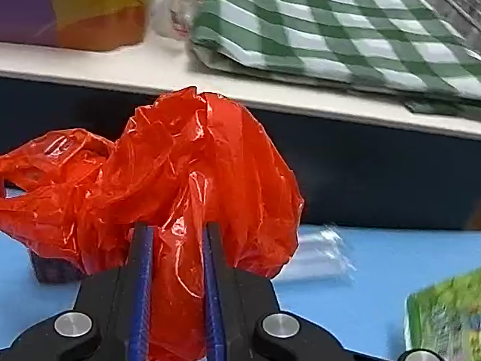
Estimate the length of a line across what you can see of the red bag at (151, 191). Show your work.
Real span ≈ 7.0 cm
Edge pixels: (81, 267), (235, 102)
Span in pixels = sqrt((235 - 81)^2 + (267 - 102)^2) = 226 px
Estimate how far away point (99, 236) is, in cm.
13.6
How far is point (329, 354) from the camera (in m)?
0.070
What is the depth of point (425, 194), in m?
0.313
